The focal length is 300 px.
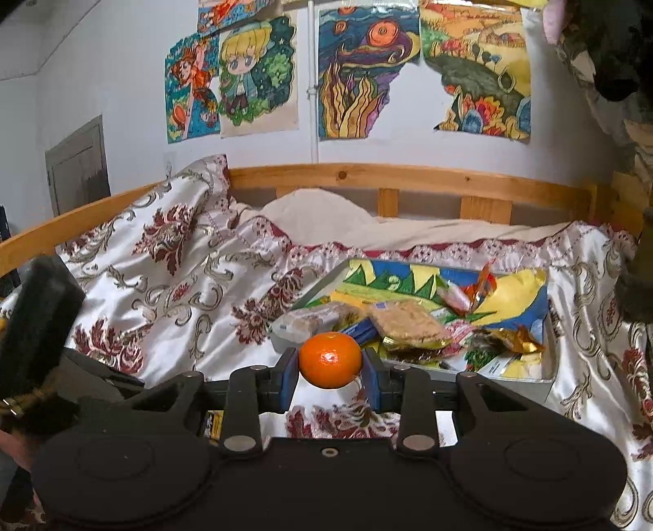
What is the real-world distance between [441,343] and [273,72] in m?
0.77

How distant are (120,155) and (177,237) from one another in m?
0.85

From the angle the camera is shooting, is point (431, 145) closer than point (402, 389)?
No

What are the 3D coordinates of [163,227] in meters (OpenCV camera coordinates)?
(-0.334, -0.108, 0.539)

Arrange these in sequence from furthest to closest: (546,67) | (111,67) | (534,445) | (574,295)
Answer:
(111,67), (546,67), (574,295), (534,445)

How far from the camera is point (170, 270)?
52.4 cm

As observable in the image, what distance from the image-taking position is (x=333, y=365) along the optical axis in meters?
0.13

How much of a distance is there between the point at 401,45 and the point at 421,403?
0.77 metres

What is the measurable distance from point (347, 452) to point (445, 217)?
66.7cm

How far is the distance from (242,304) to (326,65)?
609 mm

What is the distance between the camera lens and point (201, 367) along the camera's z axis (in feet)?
1.13

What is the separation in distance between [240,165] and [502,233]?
71.5 cm

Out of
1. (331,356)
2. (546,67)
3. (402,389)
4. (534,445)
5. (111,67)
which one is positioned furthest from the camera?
(111,67)

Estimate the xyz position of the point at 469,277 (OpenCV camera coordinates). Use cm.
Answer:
(23.4, -0.7, 47.4)

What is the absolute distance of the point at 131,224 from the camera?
19.69 inches

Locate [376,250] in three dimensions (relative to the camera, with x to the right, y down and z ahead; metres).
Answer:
(0.092, -0.063, 0.606)

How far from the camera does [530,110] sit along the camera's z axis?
20.18 inches

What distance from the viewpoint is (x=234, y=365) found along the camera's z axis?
0.37 meters

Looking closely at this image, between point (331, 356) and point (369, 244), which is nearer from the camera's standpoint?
point (331, 356)

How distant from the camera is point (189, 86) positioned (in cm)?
75.8

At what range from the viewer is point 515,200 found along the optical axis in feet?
1.85

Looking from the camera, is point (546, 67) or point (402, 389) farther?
point (546, 67)

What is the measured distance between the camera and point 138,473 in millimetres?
39
